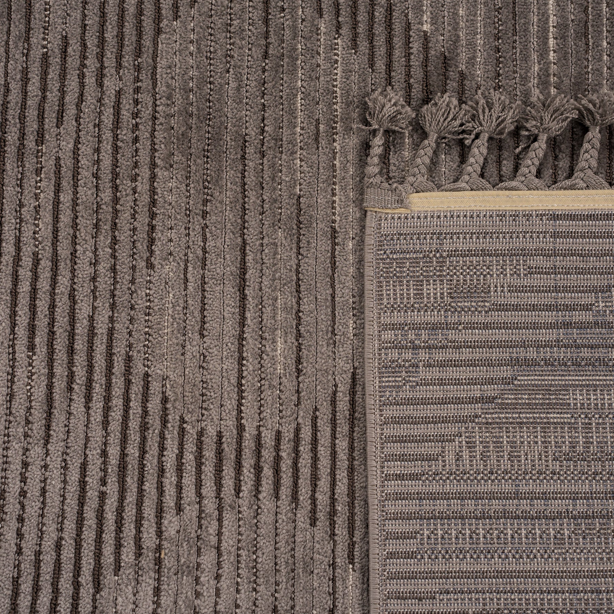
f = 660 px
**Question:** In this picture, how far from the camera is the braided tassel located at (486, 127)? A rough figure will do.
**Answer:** about 488 mm

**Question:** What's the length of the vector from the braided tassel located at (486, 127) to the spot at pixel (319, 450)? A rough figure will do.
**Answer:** about 267 mm

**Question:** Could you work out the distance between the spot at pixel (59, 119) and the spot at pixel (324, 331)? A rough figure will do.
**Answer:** about 255 mm

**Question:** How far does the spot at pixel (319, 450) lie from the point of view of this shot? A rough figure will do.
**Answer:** about 483 mm

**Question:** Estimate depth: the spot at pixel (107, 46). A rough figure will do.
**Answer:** about 501 mm

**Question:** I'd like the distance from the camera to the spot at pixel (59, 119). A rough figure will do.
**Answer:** about 498 mm

